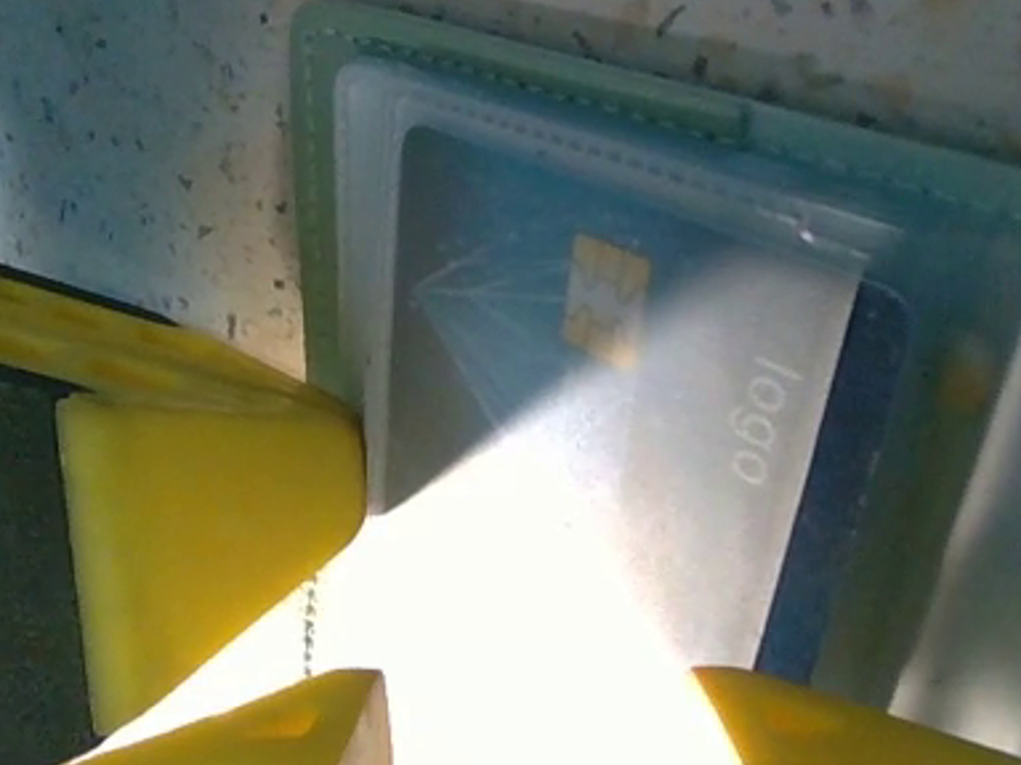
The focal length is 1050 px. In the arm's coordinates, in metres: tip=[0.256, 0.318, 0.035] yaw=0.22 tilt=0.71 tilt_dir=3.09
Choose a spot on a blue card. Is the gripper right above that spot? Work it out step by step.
Blue card: at (623, 405)
Going straight down, the gripper lands at: (667, 617)
Error right in the picture ≈ -0.006 m
Error up in the picture ≈ 0.023 m
Picture right, in the arm's axes = (cos(yaw), sin(yaw)) = (cos(0.22), sin(0.22)) = (0.976, 0.218)
Picture up, in the arm's axes = (-sin(yaw), cos(yaw)) = (-0.218, 0.976)
Move = error right × picture right + error up × picture up = -0.006 × (0.976, 0.218) + 0.023 × (-0.218, 0.976) = (-0.011, 0.021) m
Target = tip + move = (0.256, 0.318) + (-0.011, 0.021) = (0.245, 0.339) m
Distance to move = √((-0.011)² + 0.021²) = 0.024 m
Lined up (within 0.02 m)? 0.024 ≥ 0.02, so no
